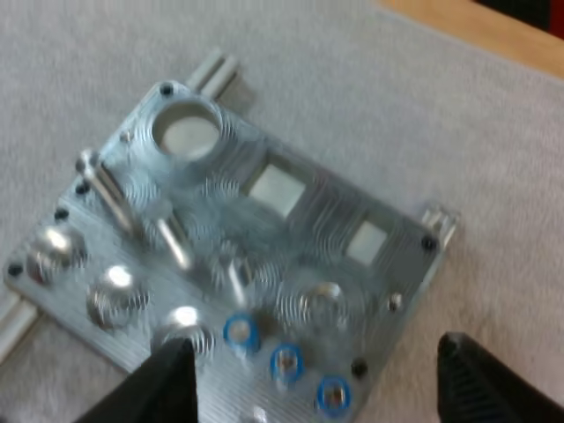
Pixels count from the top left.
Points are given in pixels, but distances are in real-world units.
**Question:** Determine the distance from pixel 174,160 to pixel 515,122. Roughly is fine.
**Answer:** about 29 cm

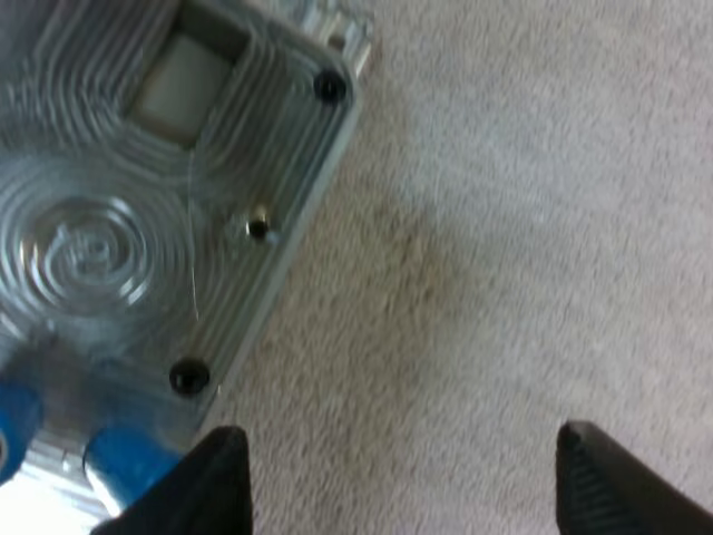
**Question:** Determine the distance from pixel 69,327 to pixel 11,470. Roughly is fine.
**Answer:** about 5 cm

